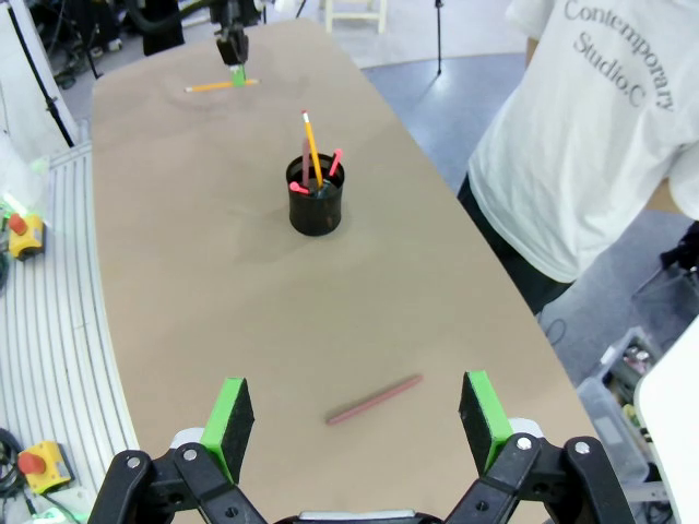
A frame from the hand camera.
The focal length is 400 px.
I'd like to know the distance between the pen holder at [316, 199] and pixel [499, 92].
Approximately 234.1 cm.
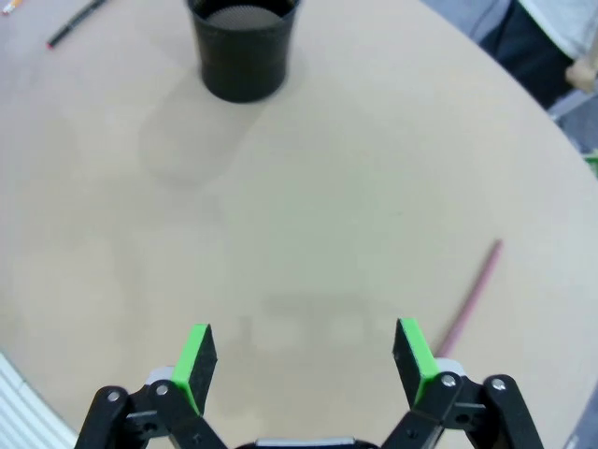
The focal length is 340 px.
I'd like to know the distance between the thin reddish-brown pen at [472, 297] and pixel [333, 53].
Approximately 27.0 cm.
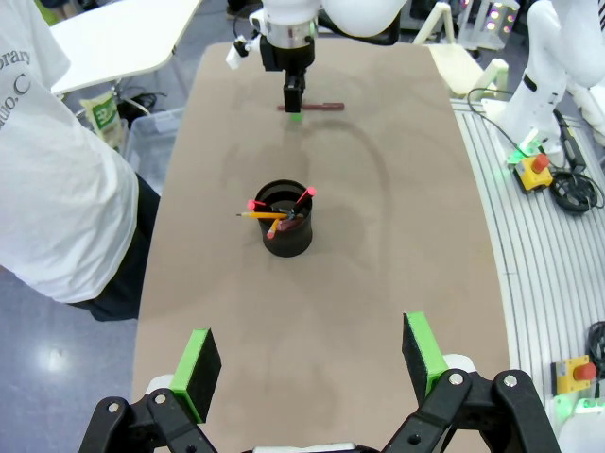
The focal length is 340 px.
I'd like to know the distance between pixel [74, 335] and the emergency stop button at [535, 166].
Approximately 195.7 cm.
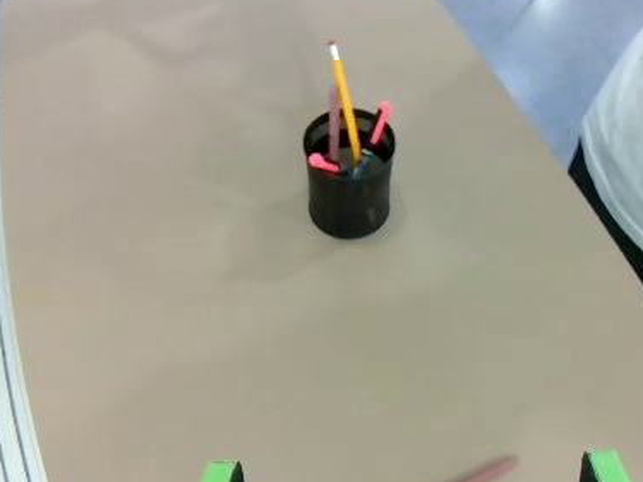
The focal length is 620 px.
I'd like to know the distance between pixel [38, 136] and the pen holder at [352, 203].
Approximately 41.2 cm.
